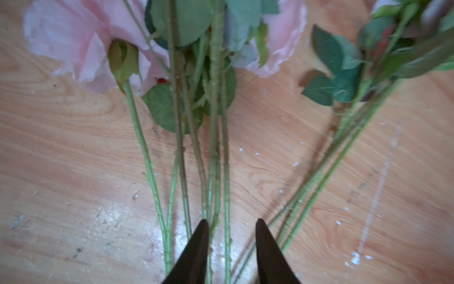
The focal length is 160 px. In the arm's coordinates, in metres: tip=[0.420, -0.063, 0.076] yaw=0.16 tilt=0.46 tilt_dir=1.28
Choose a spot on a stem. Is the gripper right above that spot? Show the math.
Stem: pixel (126, 87)
Going straight down, the gripper lands at: (215, 189)
Gap right in the picture ≈ -0.065 m
Gap up in the picture ≈ 0.082 m
Picture right, in the arm's axes = (cos(yaw), sin(yaw)) = (cos(0.16), sin(0.16)) = (0.987, 0.159)
Picture up, in the arm's axes = (-sin(yaw), cos(yaw)) = (-0.159, 0.987)
Move = gap right × picture right + gap up × picture up = -0.065 × (0.987, 0.159) + 0.082 × (-0.159, 0.987) = (-0.077, 0.071) m
New position = tip + move = (0.420, -0.063) + (-0.077, 0.071) = (0.343, 0.008) m
Distance to move = √((-0.077)² + 0.071²) = 0.105 m
Lined up (within 0.02 m)? 0.105 ≥ 0.02, so no
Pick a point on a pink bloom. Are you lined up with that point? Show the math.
Pink bloom: pixel (71, 30)
Going straight down, the gripper lands at: (215, 189)
Gap right in the picture ≈ -0.075 m
Gap up in the picture ≈ 0.098 m
Picture right, in the arm's axes = (cos(yaw), sin(yaw)) = (cos(0.16), sin(0.16)) = (0.987, 0.159)
Picture up, in the arm's axes = (-sin(yaw), cos(yaw)) = (-0.159, 0.987)
Move = gap right × picture right + gap up × picture up = -0.075 × (0.987, 0.159) + 0.098 × (-0.159, 0.987) = (-0.090, 0.085) m
New position = tip + move = (0.420, -0.063) + (-0.090, 0.085) = (0.330, 0.022) m
Distance to move = √((-0.090)² + 0.085²) = 0.124 m
Lined up (within 0.02 m)? 0.124 ≥ 0.02, so no
